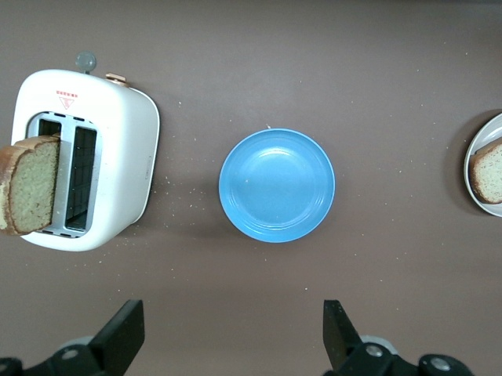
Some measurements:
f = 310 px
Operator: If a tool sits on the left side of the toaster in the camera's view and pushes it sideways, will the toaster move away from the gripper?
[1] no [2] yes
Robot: [1]
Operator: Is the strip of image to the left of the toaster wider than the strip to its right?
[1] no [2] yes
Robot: [1]
